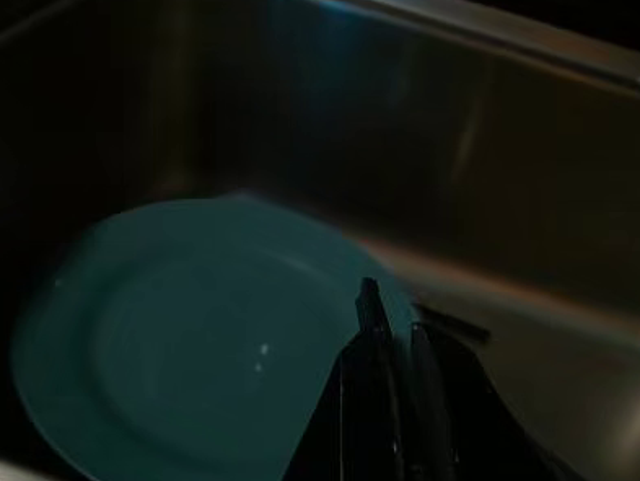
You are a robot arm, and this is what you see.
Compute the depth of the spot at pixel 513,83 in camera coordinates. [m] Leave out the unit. 0.397
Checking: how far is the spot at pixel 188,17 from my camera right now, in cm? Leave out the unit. 40.3
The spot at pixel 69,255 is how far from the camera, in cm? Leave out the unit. 35.2
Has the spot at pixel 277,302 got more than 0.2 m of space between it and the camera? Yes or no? yes
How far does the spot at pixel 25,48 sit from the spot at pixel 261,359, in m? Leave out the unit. 0.187
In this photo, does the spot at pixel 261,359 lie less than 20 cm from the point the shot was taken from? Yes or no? no
